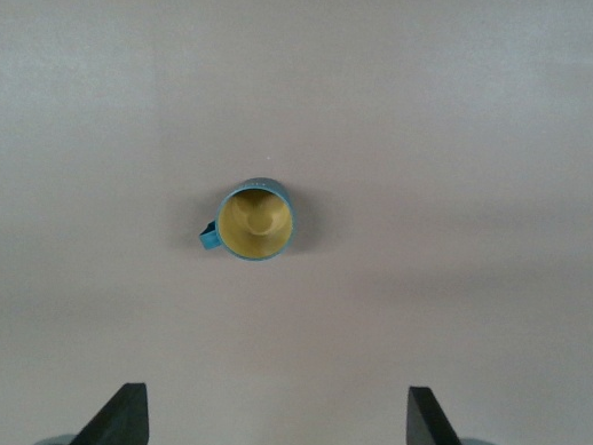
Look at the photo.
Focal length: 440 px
Compute the depth of the cup at 254,221 in camera coordinates.
Answer: ~0.564 meters
Roughly how far is the cup at 254,221 from the surface at 74,44 in the actual scene?
Answer: ~0.288 meters
Is the surface at 569,58 less than 0.8 meters out from the lens?
Answer: yes
Say whether the surface at 74,44 is located less than 0.34 meters from the camera that shot this.
Answer: no
Find the distance between the surface at 464,289 and the camera.
Answer: ~0.590 meters
camera to the surface at 69,332 distance pls
Answer: ~0.597 meters
I'm checking: the surface at 567,396 further than 0.5 meters from the camera?
Answer: yes
